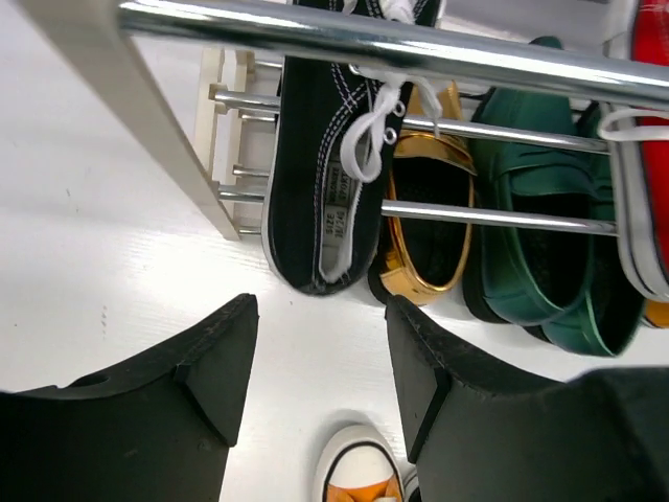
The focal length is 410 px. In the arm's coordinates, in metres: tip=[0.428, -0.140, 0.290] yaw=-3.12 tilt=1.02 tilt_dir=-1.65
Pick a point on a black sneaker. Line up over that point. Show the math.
Black sneaker: at (321, 211)
Where the gripper would land: (287, 306)
Error right in the picture ~ 0.004 m
Error up in the picture ~ 0.042 m
Picture right, in the arm's axes = (cos(yaw), sin(yaw)) = (cos(-3.12), sin(-3.12)) = (-1.000, -0.022)
Picture up, in the arm's axes = (-sin(yaw), cos(yaw)) = (0.022, -1.000)
Move = error right * picture right + error up * picture up = 0.004 * (-1.000, -0.022) + 0.042 * (0.022, -1.000) = (-0.003, -0.042) m
Goal = tip + move = (0.428, -0.140) + (-0.003, -0.042) = (0.425, -0.182) m
Length of the move = sqrt((-0.003)**2 + (-0.042)**2) = 0.042 m
Lined up already (within 0.02 m)? 0.042 >= 0.02, so no
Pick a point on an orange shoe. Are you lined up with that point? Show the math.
Orange shoe: at (356, 471)
Where the gripper would land: (287, 306)
Error right in the picture ~ 0.064 m
Error up in the picture ~ -0.153 m
Picture right, in the arm's axes = (cos(yaw), sin(yaw)) = (cos(-3.12), sin(-3.12)) = (-1.000, -0.022)
Picture up, in the arm's axes = (-sin(yaw), cos(yaw)) = (0.022, -1.000)
Move = error right * picture right + error up * picture up = 0.064 * (-1.000, -0.022) + (-0.153) * (0.022, -1.000) = (-0.067, 0.152) m
Goal = tip + move = (0.428, -0.140) + (-0.067, 0.152) = (0.361, 0.012) m
Length of the move = sqrt((-0.067)**2 + 0.152**2) = 0.166 m
Lined up (within 0.02 m)? 0.166 >= 0.02, so no
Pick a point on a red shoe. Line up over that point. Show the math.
Red shoe: at (638, 133)
Where the gripper would land: (287, 306)
Error right in the picture ~ 0.205 m
Error up in the picture ~ 0.104 m
Picture right, in the arm's axes = (cos(yaw), sin(yaw)) = (cos(-3.12), sin(-3.12)) = (-1.000, -0.022)
Picture up, in the arm's axes = (-sin(yaw), cos(yaw)) = (0.022, -1.000)
Move = error right * picture right + error up * picture up = 0.205 * (-1.000, -0.022) + 0.104 * (0.022, -1.000) = (-0.203, -0.109) m
Goal = tip + move = (0.428, -0.140) + (-0.203, -0.109) = (0.225, -0.249) m
Length of the move = sqrt((-0.203)**2 + (-0.109)**2) = 0.230 m
Lined up already (within 0.02 m)? 0.230 >= 0.02, so no
